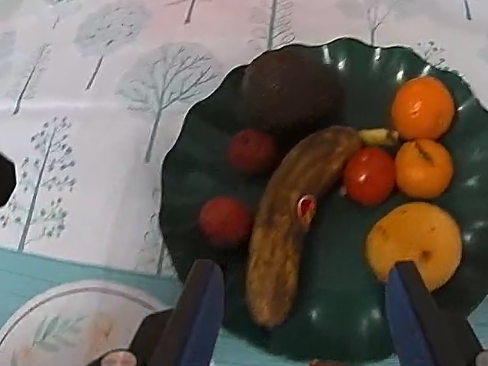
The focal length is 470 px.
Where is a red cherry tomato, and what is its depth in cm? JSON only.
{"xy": [368, 171], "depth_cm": 29.6}
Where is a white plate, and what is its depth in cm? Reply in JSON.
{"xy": [64, 327], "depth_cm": 28.7}
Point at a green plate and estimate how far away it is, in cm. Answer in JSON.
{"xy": [338, 320], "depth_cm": 27.1}
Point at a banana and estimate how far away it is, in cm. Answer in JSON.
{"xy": [312, 167], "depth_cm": 29.3}
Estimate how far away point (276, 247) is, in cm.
26.8
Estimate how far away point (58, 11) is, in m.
0.474
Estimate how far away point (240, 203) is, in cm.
29.6
